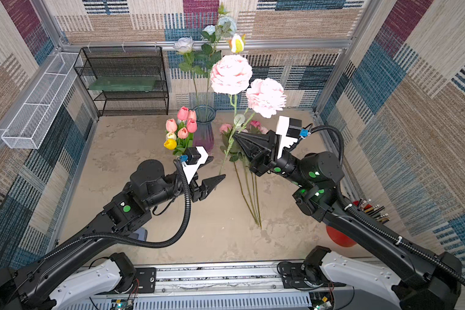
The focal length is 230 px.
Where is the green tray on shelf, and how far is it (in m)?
(111, 83), 0.994 m
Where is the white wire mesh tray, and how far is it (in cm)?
(33, 122), 73.1 cm
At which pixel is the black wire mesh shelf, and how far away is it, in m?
(119, 80), 1.077 m
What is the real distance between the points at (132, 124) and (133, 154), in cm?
19.1
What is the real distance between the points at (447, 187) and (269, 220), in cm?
51.0
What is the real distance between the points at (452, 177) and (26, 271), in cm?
100.3
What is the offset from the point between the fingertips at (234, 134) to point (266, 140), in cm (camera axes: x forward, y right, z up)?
-1.4, 7.2, -1.3
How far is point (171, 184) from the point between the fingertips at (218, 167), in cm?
14.1
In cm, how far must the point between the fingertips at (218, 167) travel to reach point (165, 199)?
16.4
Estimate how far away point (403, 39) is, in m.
0.738
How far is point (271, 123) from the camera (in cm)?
119.7
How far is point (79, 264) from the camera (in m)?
0.444
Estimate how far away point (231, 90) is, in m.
0.423
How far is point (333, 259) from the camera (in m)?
0.629
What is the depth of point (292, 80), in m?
1.141
